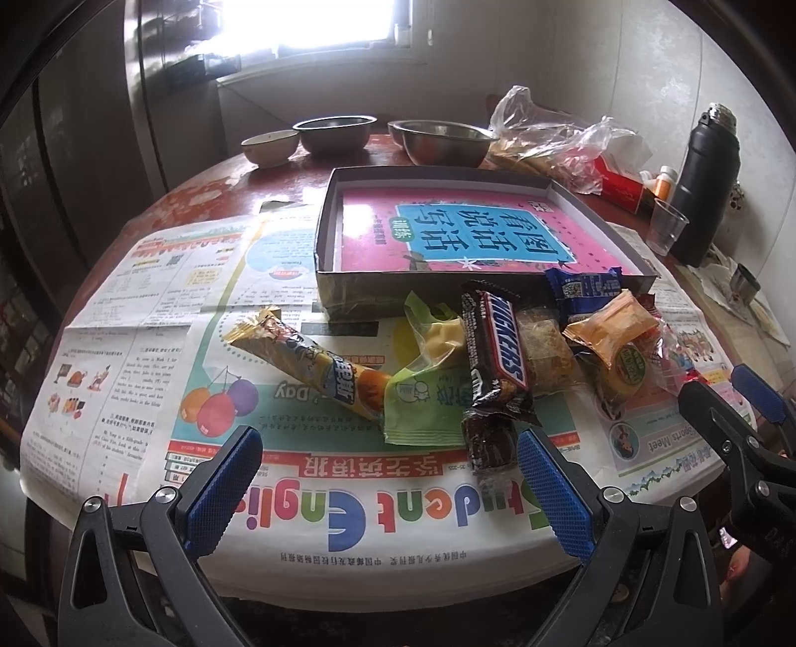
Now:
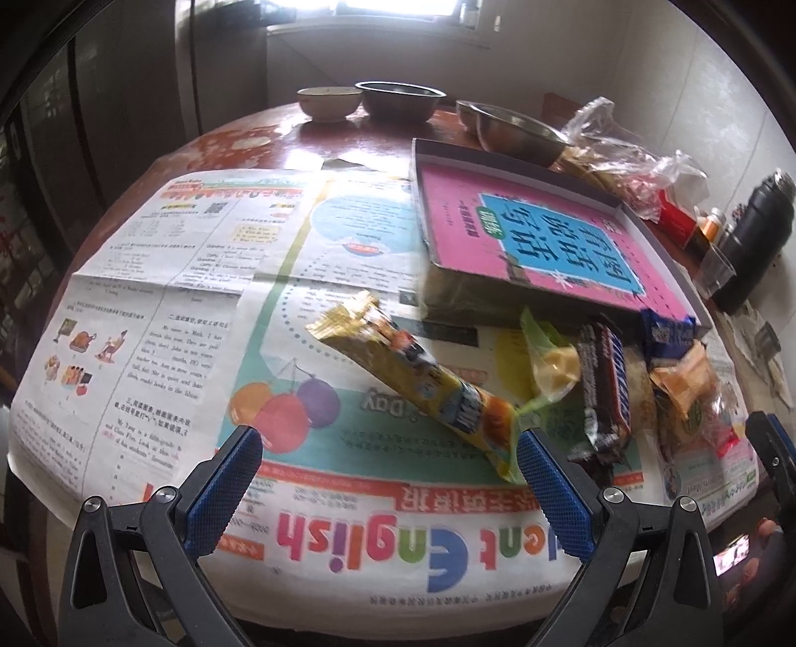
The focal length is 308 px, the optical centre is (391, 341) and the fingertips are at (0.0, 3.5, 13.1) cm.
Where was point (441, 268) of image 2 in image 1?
[324, 273]
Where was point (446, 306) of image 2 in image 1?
[341, 305]
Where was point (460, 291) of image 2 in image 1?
[346, 290]
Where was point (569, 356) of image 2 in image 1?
[451, 325]
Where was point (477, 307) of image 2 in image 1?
[368, 302]
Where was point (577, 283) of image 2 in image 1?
[488, 264]
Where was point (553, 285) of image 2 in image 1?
[455, 270]
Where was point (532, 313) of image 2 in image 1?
[421, 297]
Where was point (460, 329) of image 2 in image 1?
[362, 324]
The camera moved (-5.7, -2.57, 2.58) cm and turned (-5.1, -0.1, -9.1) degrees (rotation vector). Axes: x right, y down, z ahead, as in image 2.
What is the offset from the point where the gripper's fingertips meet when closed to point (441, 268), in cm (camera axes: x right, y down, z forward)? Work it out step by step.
Match in image 1: (324, 273)
Lens distortion: small
Without the rotation = (324, 273) rotated by (5.1, 0.1, 9.1) degrees = (337, 234)
Shift in x = 337 − 441 = -104 px
Pixels from centre = 337 − 391 = -54 px
Depth = (focal length × move right − pixels from centre × move ahead) / shift = (308 × (-5.7) − (-54) × 2.58) / (-104) = (-1755.6 − (-139.32)) / (-104) = -1616.28 / (-104) = 15.5 cm
Right of the camera = (x − centre x) × depth / focal length = (441 − 391) × 15.5 / 308 = 2.5 cm
Down from the camera = (y − centre y) × depth / focal length = (268 − 341) × 15.5 / 308 = -3.7 cm
Offset = (right, down, depth) − fingertips = (2.5, -3.7, 15.5) − (0.0, 3.5, 13.1) = (2.5, -7.2, 2.4) cm
If I closed now, would that point be between the fingertips? no
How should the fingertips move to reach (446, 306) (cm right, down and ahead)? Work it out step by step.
Match in image 1: (341, 305)
Lens distortion: small
Without the rotation = (341, 305) rotated by (5.1, 0.1, 9.1) degrees = (349, 269)
Shift in x = 349 − 446 = -97 px
Pixels from centre = 349 − 391 = -42 px
Depth = (focal length × move right − pixels from centre × move ahead) / shift = (308 × (-5.7) − (-42) × 2.58) / (-97) = (-1755.6 − (-108.36)) / (-97) = -1647.24 / (-97) = 17.0 cm
Right of the camera = (x − centre x) × depth / focal length = (446 − 391) × 17.0 / 308 = 3.0 cm
Down from the camera = (y − centre y) × depth / focal length = (306 − 341) × 17.0 / 308 = -1.9 cm
Offset = (right, down, depth) − fingertips = (3.0, -1.9, 17.0) − (0.0, 3.5, 13.1) = (3.0, -5.4, 3.9) cm
If I closed now, would that point be between the fingertips? no
